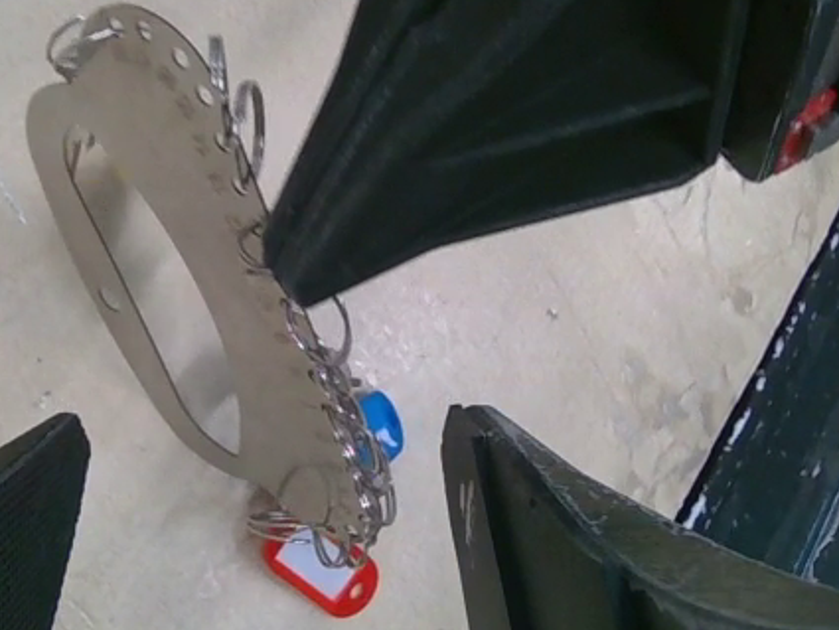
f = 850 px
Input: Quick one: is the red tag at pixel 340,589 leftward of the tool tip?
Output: No
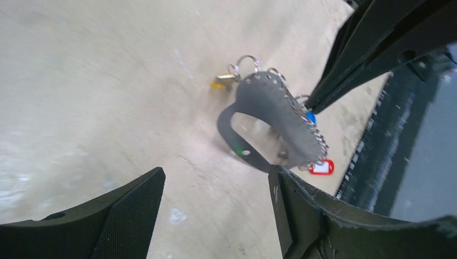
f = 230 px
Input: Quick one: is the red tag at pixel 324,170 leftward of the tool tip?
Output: No
